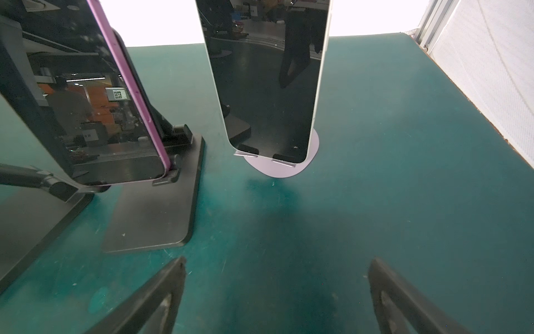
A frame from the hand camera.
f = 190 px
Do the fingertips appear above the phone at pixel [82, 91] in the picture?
no
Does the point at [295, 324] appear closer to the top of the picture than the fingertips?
no
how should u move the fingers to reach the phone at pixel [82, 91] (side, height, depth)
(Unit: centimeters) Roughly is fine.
11 cm left, then 7 cm up, then 5 cm forward
